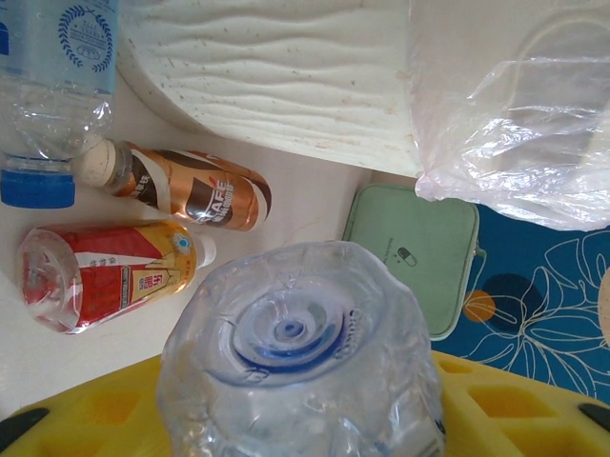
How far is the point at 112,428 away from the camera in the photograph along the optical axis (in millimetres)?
60

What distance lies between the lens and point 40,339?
0.243 m

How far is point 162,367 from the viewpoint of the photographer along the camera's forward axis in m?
0.075

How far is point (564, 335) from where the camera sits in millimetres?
663

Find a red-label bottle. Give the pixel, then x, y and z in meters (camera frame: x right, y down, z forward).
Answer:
(105, 271), at (-0.114, 0.025, 0.211)

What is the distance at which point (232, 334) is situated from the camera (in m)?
0.075

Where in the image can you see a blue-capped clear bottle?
(48,95)

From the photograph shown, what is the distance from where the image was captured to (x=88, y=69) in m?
0.182

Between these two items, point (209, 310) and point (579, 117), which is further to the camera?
point (579, 117)

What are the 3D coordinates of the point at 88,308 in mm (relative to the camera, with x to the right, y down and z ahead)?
(-121, 45, 206)

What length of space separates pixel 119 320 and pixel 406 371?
0.285 meters

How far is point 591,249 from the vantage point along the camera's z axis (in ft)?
2.218

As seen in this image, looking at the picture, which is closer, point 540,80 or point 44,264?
point 540,80

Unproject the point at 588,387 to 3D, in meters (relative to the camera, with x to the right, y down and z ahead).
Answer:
(0.484, 0.272, 0.634)

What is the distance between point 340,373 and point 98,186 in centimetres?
22.1

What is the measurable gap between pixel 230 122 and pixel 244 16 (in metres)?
0.080

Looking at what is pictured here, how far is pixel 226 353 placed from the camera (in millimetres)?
73

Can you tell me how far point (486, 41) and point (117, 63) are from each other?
0.228m

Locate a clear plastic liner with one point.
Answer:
(515, 124)

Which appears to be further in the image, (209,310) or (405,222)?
(405,222)

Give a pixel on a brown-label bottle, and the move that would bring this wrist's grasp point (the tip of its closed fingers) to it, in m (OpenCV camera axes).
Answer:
(191,190), offset (-0.084, -0.062, 0.178)
